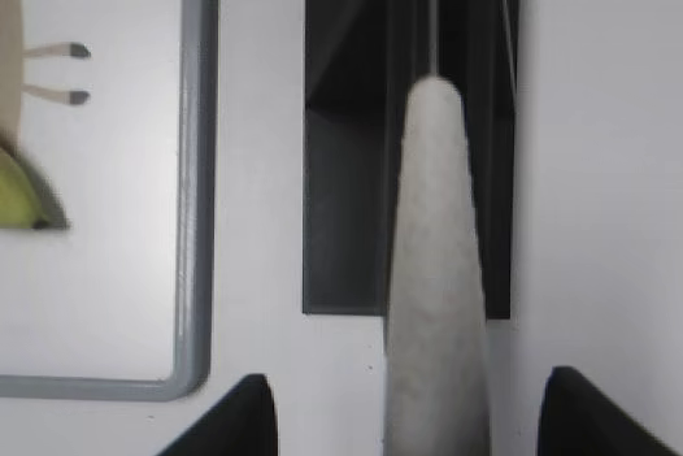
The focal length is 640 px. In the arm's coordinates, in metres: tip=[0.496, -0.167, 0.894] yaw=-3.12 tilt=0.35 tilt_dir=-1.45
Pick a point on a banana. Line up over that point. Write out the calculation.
Banana: pixel (21, 208)
Spot straight below the gripper: (411, 421)
Gap right in the image ≈ -0.128 m
Gap up in the image ≈ 0.044 m
Image right, in the arm's axes = (cos(yaw), sin(yaw)) = (cos(-3.12), sin(-3.12)) = (-1.000, -0.022)
Image up, in the arm's axes = (-sin(yaw), cos(yaw)) = (0.022, -1.000)
Move = gap right × image right + gap up × image up = -0.128 × (-1.000, -0.022) + 0.044 × (0.022, -1.000) = (0.129, -0.041) m
Target = tip + move = (0.496, -0.167) + (0.129, -0.041) = (0.625, -0.208) m
Distance to move = √(0.129² + (-0.041)²) = 0.135 m
Lined up to begin with (within 0.02 m)? 0.135 ≥ 0.02, so no
